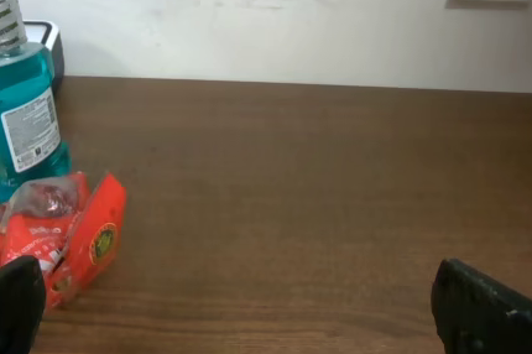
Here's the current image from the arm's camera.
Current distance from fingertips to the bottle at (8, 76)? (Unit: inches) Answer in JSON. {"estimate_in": 10.9}
